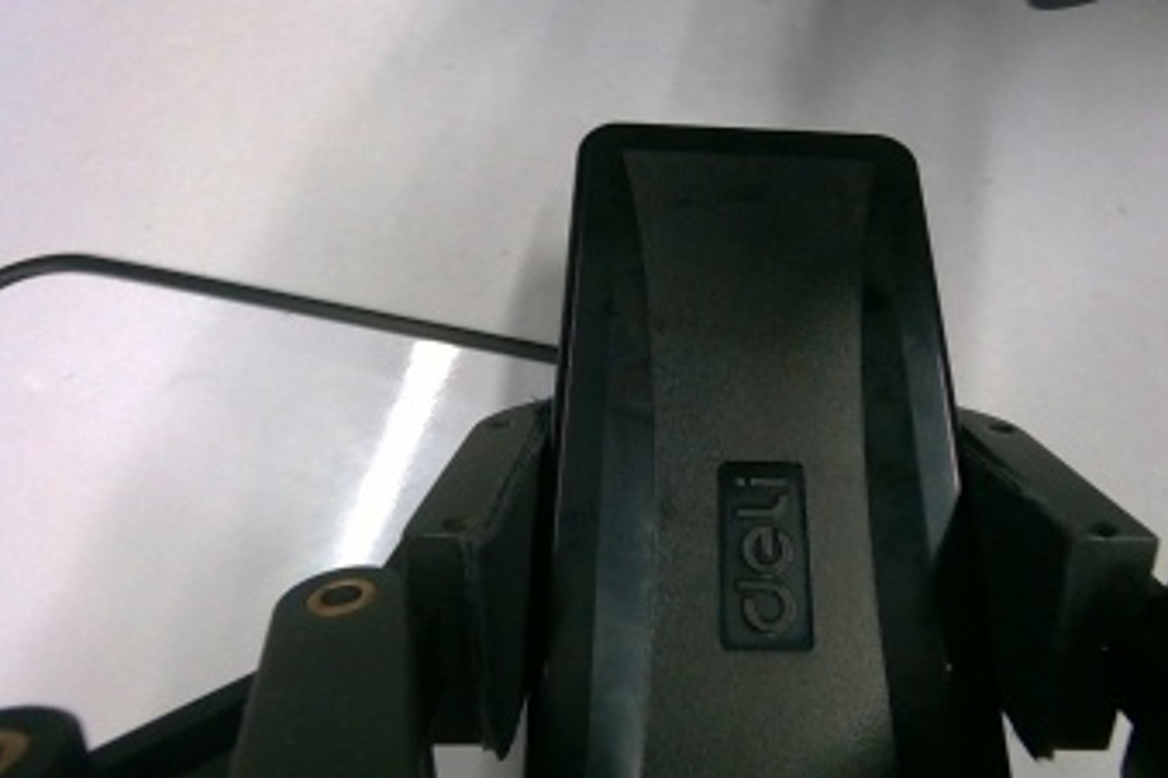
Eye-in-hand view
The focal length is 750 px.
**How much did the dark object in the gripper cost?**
Can't tell from the photo.

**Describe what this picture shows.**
A dark gripper holds a long black object marked "deli" over a pale, shiny surface, with a thin dark rod or cable to its left.

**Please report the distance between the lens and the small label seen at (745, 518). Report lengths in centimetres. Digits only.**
7.9

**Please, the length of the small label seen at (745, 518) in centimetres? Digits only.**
1.9

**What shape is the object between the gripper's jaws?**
It is a long, roughly rectangular shape with rounded corners at the far end.

